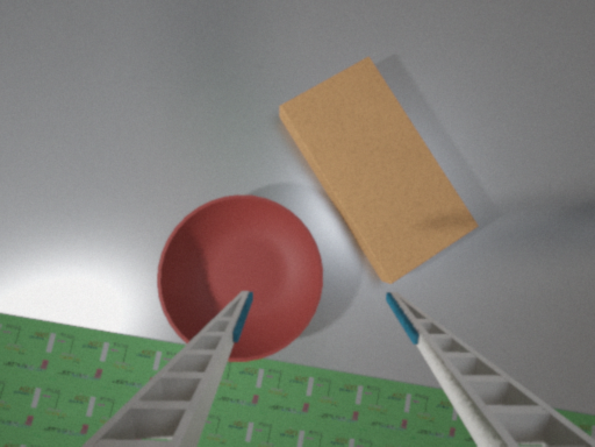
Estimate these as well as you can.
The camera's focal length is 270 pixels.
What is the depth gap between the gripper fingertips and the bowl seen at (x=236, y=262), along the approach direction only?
10.3cm
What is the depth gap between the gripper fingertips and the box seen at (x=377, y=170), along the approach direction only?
11.8cm
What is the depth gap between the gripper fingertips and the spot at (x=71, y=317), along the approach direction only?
8.2cm
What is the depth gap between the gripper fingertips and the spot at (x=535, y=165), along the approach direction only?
15.7cm
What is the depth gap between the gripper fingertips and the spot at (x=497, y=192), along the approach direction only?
14.6cm
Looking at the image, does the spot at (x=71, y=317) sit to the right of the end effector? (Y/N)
N
